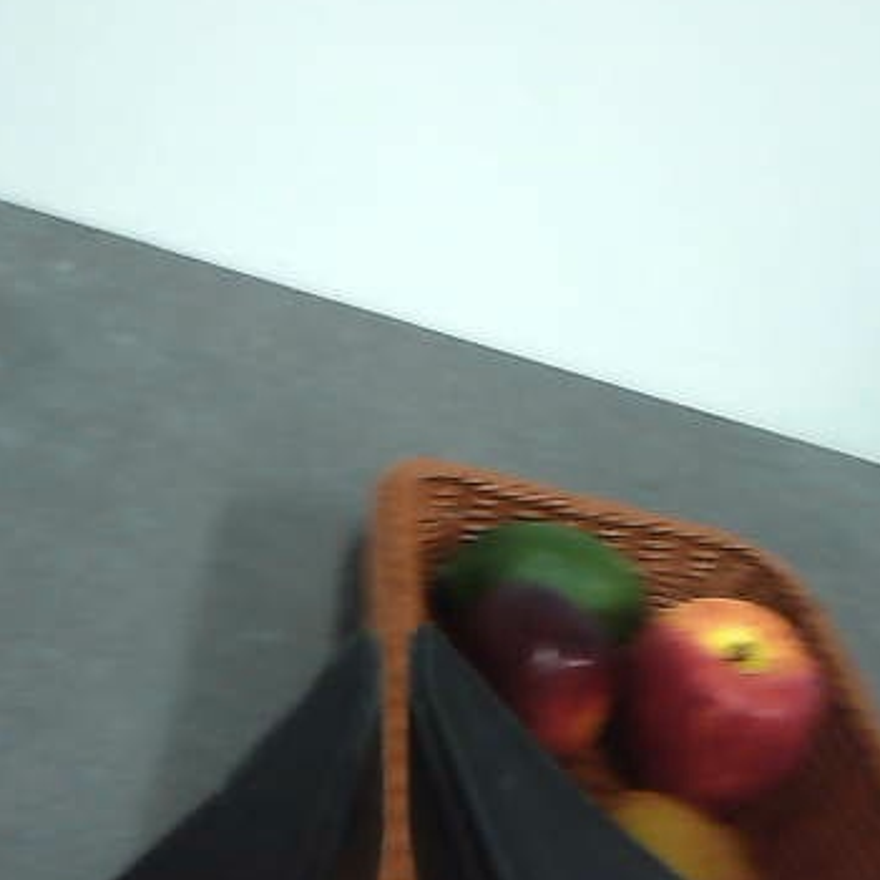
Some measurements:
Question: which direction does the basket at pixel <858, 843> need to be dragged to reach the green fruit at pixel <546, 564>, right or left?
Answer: Left.

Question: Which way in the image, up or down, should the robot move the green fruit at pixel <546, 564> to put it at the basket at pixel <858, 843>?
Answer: Down.

